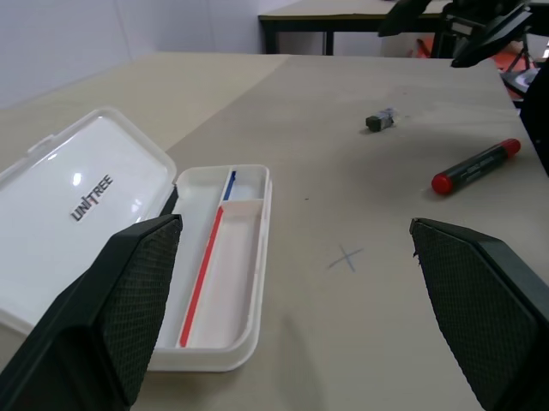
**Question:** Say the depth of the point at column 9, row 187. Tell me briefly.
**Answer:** Looks like 0.182 meters.

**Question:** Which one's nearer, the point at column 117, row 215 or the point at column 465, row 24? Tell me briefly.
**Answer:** It looks like the point at column 117, row 215 is nearer.

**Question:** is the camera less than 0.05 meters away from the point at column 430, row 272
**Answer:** no

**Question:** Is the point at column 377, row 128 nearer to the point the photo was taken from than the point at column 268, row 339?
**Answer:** no

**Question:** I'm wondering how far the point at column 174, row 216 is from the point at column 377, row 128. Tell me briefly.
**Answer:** Estimated: 0.360 meters.

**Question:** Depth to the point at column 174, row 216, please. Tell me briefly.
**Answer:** Roughly 0.101 meters.

